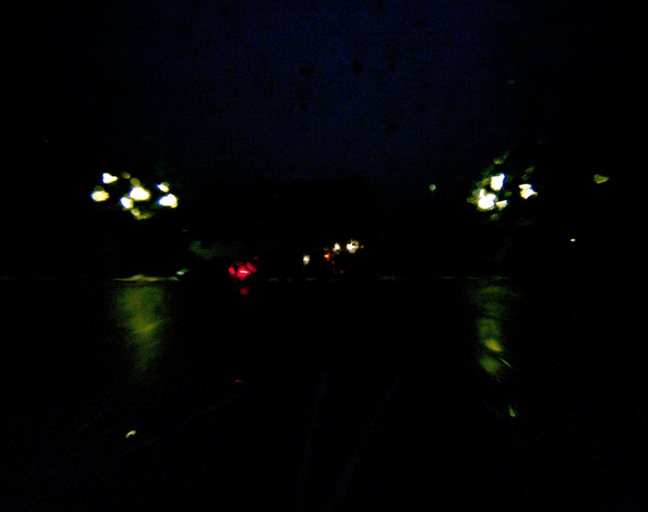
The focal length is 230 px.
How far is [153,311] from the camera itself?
690cm

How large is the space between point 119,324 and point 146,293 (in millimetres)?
5596

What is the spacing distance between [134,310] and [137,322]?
163 cm

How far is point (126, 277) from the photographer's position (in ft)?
62.8

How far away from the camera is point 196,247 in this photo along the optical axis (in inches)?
791

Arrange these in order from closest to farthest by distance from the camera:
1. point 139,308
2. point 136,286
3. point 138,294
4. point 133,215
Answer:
1. point 139,308
2. point 138,294
3. point 136,286
4. point 133,215

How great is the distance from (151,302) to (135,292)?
3283 millimetres

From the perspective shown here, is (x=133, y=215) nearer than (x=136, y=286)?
No

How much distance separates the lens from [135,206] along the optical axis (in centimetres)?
2145

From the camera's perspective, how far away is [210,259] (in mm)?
20013

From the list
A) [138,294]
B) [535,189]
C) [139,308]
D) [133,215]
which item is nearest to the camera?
[139,308]

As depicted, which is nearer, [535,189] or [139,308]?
[139,308]

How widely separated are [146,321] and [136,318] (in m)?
0.52

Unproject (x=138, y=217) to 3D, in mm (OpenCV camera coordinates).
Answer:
(-19613, -4343, 23932)

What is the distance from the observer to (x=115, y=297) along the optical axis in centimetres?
921

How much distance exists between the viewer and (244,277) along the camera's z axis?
12927 millimetres

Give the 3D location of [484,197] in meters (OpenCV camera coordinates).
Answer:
(19.20, -7.35, 27.45)

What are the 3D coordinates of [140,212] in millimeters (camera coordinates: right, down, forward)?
(-18961, -4684, 23360)

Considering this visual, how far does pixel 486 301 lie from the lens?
875 cm

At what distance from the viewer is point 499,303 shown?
27.5 feet

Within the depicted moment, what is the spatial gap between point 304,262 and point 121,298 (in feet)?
41.2

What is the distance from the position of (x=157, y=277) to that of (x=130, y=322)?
47.4 feet
